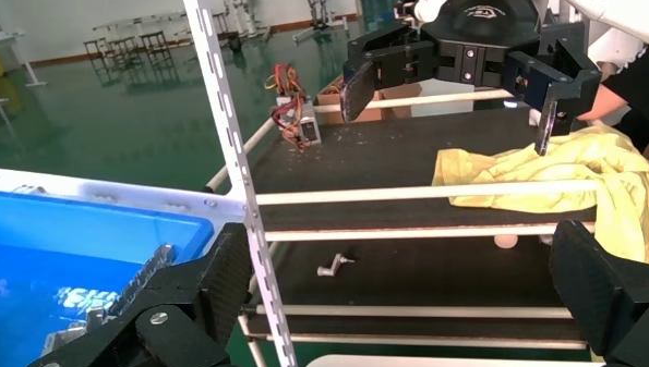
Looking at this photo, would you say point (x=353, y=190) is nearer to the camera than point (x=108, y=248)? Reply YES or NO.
NO
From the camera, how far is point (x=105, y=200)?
2.3 ft
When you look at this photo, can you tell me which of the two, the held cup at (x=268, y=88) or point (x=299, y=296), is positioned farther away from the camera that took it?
I can't see the held cup here.
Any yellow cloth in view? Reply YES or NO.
YES
